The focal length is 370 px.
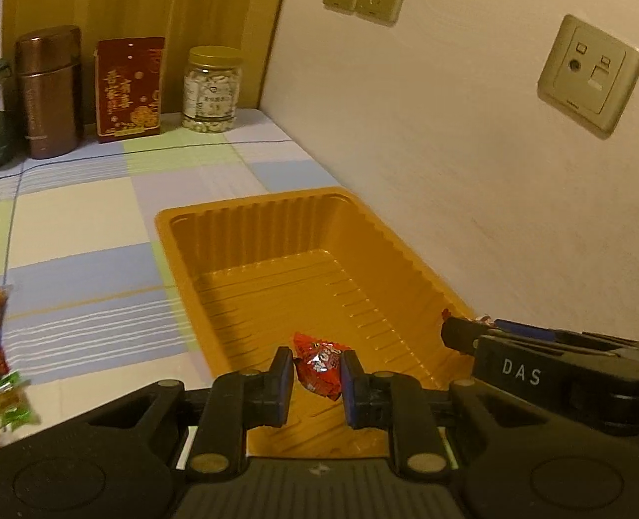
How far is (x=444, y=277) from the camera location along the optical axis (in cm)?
43.0

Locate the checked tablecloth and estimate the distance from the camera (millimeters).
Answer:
(80, 221), 367 millimeters

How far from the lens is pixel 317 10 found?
514mm

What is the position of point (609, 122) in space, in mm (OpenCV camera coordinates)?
(249, -118, 228)

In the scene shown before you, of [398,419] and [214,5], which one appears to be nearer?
[398,419]

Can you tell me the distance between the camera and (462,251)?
400 mm

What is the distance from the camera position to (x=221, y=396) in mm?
87

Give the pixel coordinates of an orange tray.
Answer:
[249, 211]

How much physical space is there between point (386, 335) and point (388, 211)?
7.87 inches

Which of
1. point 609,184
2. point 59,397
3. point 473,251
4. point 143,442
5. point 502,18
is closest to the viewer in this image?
point 143,442

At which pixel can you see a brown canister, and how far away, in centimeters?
[49,92], 38.9 centimeters

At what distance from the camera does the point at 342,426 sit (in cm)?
26.6

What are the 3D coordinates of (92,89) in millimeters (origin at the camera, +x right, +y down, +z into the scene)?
(-375, -284, 482)

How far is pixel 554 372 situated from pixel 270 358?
0.23 m

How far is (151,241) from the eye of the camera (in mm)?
372

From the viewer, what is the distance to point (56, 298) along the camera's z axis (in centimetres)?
28.4

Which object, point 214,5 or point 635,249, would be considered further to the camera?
point 214,5

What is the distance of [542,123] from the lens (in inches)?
11.29

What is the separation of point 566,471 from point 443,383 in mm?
281

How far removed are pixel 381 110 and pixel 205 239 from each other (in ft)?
0.94
